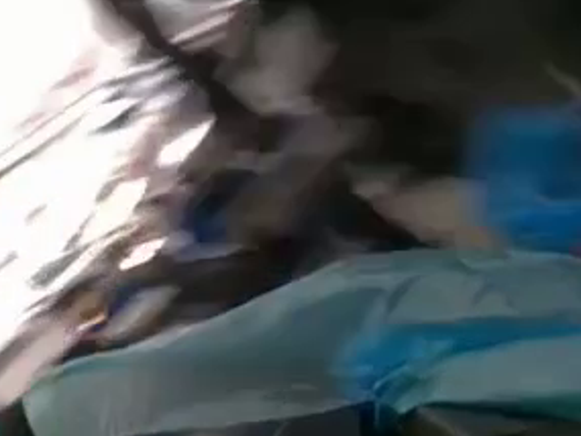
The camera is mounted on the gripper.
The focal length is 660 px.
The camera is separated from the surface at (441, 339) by 9 centimetres.
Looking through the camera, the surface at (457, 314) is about 9 centimetres away.
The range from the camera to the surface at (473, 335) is 9 centimetres.
